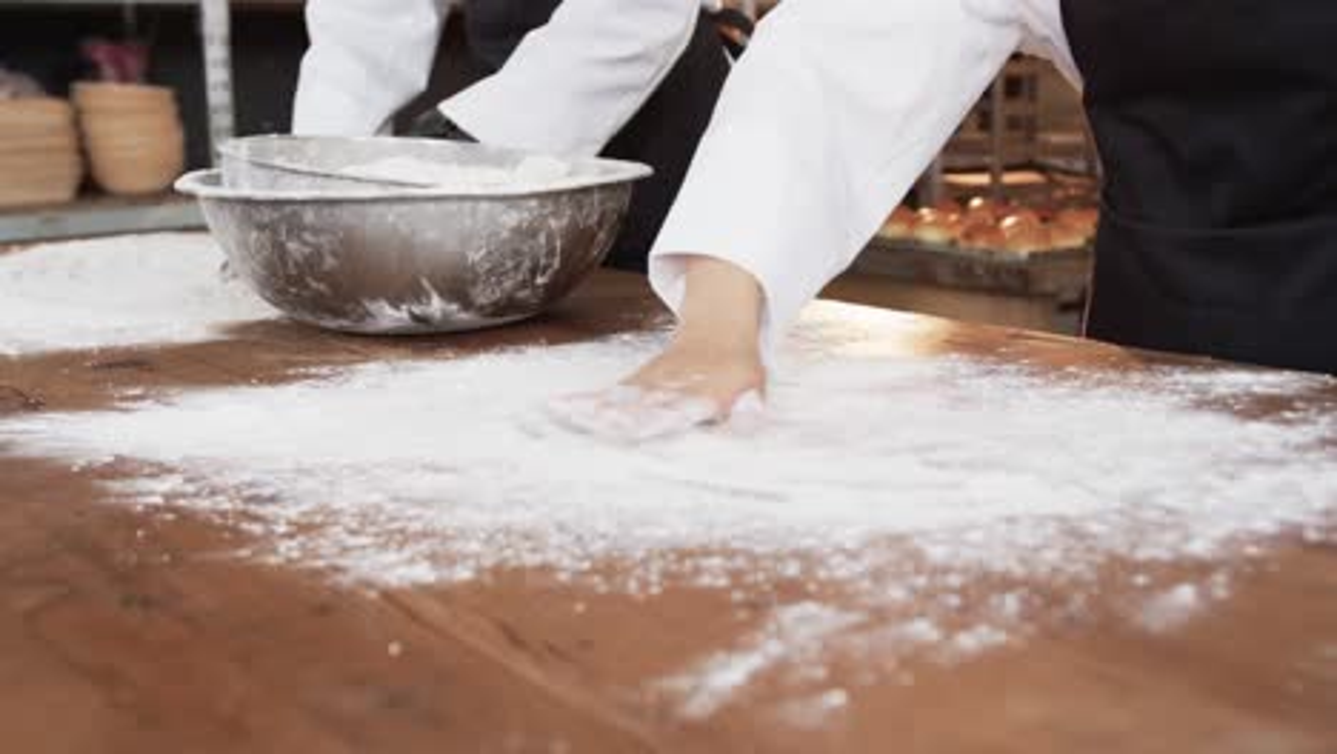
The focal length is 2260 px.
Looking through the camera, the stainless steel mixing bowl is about 5.8 feet away.
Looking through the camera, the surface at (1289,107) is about 5.7 feet away.
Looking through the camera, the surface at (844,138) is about 5.8 feet away.
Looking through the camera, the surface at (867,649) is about 3.7 feet away.
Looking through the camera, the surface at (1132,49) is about 5.9 feet away.
